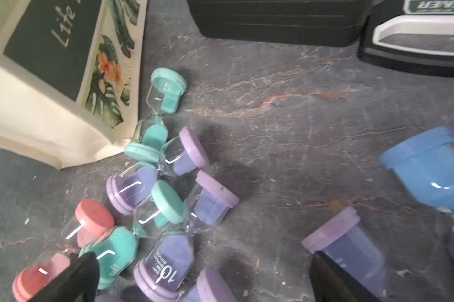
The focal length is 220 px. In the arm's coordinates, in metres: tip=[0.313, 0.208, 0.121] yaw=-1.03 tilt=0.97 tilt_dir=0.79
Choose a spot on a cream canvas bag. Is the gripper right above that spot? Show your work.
Cream canvas bag: pixel (21, 41)
Where the gripper would land: (249, 266)
Error right in the picture: about -0.135 m
Error up in the picture: about 0.142 m
Picture right, in the arm's axes = (cos(yaw), sin(yaw)) = (cos(-1.03), sin(-1.03)) = (0.515, -0.857)
Picture up, in the arm's axes = (-sin(yaw), cos(yaw)) = (0.857, 0.515)
Move = error right * picture right + error up * picture up = -0.135 * (0.515, -0.857) + 0.142 * (0.857, 0.515) = (0.052, 0.189) m
Target = tip + move = (0.313, 0.208) + (0.052, 0.189) = (0.365, 0.397) m
Length of the move = sqrt(0.052^2 + 0.189^2) = 0.196 m
Lined up (within 0.02 m)? 0.196 >= 0.02, so no
